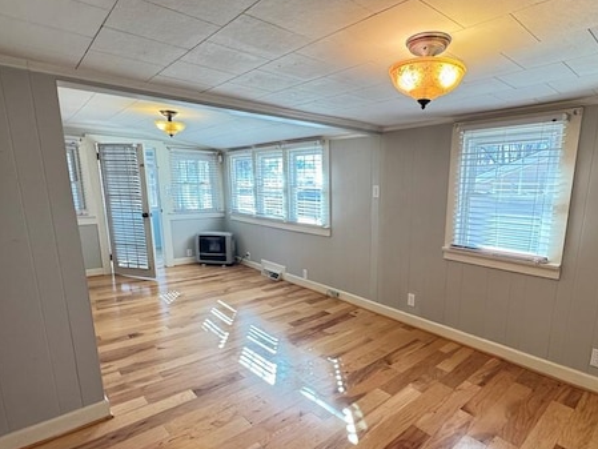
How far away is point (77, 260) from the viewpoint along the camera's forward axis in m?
2.16

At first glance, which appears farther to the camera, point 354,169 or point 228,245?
point 228,245

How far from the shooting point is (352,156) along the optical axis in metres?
4.01

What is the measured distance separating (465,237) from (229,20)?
248 cm

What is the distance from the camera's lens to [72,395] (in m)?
2.17

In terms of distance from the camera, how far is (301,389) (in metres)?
2.42

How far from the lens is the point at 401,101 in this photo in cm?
252

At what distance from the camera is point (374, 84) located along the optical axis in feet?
7.05

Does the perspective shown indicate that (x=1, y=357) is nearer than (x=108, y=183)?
Yes

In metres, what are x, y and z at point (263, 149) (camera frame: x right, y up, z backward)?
(-0.48, 1.10, -5.49)

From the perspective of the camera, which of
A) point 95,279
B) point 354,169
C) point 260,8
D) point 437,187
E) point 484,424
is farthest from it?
point 95,279

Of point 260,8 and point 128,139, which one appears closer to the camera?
point 260,8

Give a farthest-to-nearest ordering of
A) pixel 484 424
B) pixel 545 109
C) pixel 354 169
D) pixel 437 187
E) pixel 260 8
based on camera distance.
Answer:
pixel 354 169
pixel 437 187
pixel 545 109
pixel 484 424
pixel 260 8

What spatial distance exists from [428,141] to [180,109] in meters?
2.46

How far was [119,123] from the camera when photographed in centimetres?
490

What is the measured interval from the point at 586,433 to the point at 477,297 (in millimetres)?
1268

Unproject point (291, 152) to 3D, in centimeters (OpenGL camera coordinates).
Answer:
(-6, 97, -494)

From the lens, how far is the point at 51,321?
2.11m

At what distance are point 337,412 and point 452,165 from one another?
7.41ft

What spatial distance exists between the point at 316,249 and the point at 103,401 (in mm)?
2928

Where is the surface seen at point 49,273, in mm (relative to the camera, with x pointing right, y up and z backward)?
(-1340, -288, -2090)

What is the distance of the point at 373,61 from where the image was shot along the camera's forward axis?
5.80 ft

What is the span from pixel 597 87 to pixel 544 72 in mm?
539
